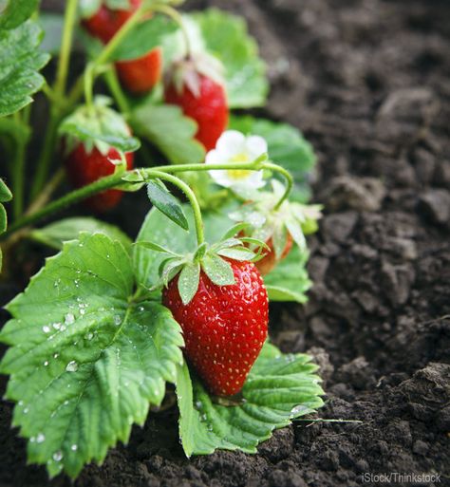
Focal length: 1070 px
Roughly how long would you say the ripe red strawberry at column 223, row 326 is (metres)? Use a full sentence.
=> The real-world length of the ripe red strawberry at column 223, row 326 comes to approximately 0.041m.
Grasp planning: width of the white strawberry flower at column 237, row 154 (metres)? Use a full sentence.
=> A grasp on the white strawberry flower at column 237, row 154 requires a jaw opening of about 0.021m.
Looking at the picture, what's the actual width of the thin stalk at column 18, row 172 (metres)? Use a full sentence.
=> The thin stalk at column 18, row 172 measures 0.005m across.
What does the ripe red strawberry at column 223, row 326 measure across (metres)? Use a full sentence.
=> The physical width of the ripe red strawberry at column 223, row 326 comes out to 0.026m.
